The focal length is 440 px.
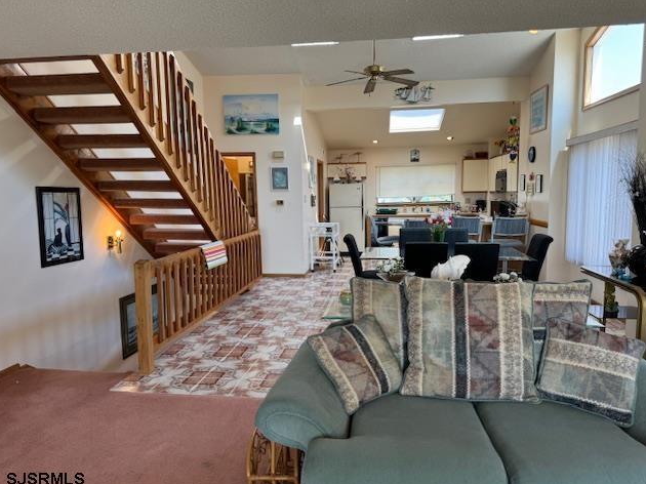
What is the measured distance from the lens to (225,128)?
6.94 metres

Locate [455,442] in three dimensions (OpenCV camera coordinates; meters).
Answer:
(0.49, 0.74, 1.60)

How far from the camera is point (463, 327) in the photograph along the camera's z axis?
2.03 m

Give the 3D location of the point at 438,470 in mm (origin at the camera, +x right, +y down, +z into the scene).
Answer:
(386, 763, 1454)

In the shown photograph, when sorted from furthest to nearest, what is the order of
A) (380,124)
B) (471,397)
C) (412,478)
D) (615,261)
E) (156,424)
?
1. (380,124)
2. (615,261)
3. (156,424)
4. (471,397)
5. (412,478)

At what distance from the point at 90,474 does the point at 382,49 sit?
5.87m

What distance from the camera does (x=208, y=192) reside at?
4705 mm

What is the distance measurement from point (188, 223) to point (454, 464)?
401 cm

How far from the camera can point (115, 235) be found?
15.8 feet

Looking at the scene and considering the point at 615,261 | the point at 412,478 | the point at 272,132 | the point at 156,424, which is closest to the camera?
the point at 412,478

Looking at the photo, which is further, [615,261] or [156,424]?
[615,261]

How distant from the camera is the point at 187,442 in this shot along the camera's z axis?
2.40 metres

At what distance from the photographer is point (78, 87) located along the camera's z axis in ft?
10.3

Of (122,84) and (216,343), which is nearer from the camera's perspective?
(122,84)

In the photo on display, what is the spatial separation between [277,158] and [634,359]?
5.73m

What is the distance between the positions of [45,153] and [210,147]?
153 centimetres

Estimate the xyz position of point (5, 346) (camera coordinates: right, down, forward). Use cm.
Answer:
(-250, 82, 344)

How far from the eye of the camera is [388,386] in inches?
78.7

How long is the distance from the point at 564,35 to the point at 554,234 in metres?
2.58

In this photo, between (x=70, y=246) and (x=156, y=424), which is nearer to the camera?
(x=156, y=424)

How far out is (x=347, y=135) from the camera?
9072 millimetres

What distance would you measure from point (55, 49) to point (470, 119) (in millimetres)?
7274

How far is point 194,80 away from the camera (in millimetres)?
6610
